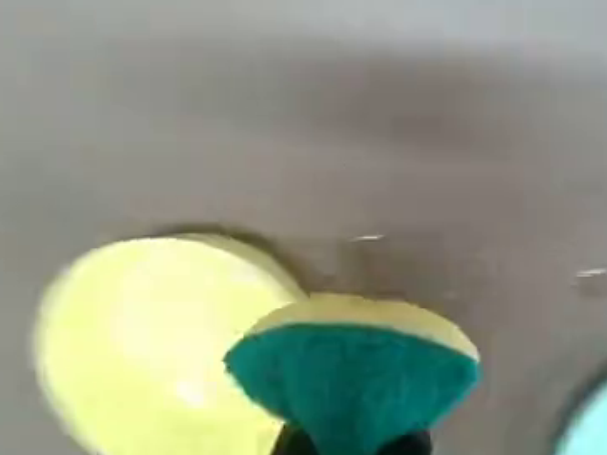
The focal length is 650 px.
the sponge at x=351, y=379 depth estimate = 13.0 cm
Distance (the spot at pixel x=207, y=174, the sponge at x=351, y=379) = 18.8 cm
straight-line distance the spot at pixel x=167, y=229 to the spot at pixel x=352, y=9 = 13.1 cm
the spot at pixel x=167, y=314 distance from viewpoint = 31.8 cm
the spot at pixel x=207, y=174 observed depth = 30.2 cm
